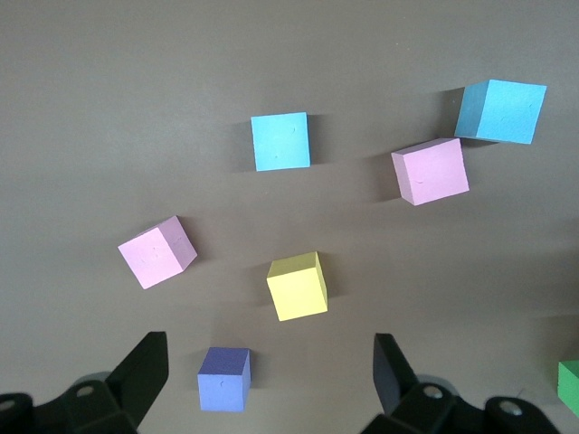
I'm about to grab the yellow cube at pixel [296, 284]. How wide is it in centimeters? Answer in JSON.
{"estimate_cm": 6.6}

Measure the width of the pink block at pixel [159, 253] from the image. (in centimeters) Answer in JSON.
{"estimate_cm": 7.8}

Could you figure out which of the pink block at pixel [159, 253] and the light blue block at pixel [499, 110] is farther away? Answer in JSON.
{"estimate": "pink block"}

Tell me how far into the scene the yellow cube at pixel [296, 284] sits, measured from the camera. (in centimeters) Answer in JSON.
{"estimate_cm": 42.5}

